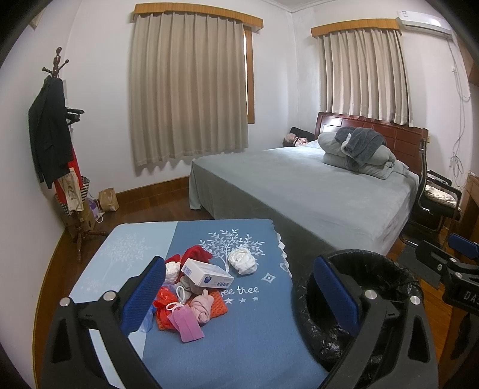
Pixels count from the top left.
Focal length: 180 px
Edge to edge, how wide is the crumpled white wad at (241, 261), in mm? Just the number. 53
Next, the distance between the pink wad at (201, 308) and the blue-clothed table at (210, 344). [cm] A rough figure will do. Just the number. 7
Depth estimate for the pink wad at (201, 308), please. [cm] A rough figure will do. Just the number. 28
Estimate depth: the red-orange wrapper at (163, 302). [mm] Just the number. 260
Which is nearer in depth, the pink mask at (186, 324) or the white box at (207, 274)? pink mask
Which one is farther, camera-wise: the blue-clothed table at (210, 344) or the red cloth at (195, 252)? red cloth
